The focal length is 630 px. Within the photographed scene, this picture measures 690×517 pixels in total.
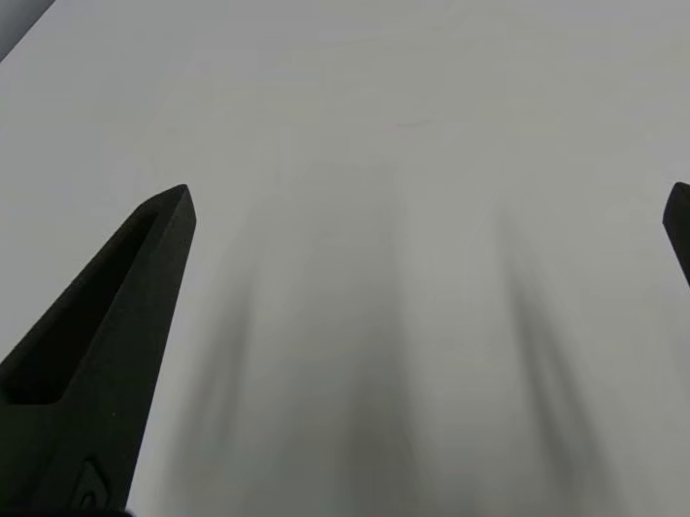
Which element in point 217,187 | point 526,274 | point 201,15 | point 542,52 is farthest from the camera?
point 201,15

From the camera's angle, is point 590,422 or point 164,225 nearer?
point 164,225

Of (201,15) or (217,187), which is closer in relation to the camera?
(217,187)

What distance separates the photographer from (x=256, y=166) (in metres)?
0.31

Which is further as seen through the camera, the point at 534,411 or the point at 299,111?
the point at 299,111

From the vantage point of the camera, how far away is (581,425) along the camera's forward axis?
7.52 inches

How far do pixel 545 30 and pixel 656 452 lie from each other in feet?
0.92

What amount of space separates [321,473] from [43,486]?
132mm

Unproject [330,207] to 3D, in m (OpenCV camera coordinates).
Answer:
(-0.006, -0.023, 0.282)

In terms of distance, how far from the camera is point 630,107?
30.6cm

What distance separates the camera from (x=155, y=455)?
0.678 feet

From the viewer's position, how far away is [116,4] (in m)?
0.49

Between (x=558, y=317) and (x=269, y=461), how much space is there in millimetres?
110

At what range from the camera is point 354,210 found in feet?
0.91

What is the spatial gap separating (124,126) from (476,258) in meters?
0.22

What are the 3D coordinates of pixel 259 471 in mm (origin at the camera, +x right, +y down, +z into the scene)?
(-26, 65, 197)

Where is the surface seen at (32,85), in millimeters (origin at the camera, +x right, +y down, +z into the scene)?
(-198, -110, 406)

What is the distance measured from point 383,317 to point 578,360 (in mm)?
70

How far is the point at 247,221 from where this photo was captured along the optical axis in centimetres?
28.2

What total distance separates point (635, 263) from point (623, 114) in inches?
4.15

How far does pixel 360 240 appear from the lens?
264mm

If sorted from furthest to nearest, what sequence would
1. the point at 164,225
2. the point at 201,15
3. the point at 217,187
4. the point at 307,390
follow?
the point at 201,15
the point at 217,187
the point at 307,390
the point at 164,225

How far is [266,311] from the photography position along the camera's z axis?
0.798 feet
